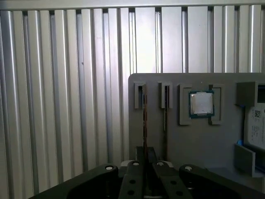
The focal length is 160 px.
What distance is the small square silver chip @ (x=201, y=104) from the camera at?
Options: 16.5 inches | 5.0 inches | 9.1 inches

9.1 inches

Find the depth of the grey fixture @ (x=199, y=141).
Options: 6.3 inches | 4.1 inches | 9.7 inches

9.7 inches

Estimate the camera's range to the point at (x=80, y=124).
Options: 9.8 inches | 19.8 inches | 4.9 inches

9.8 inches

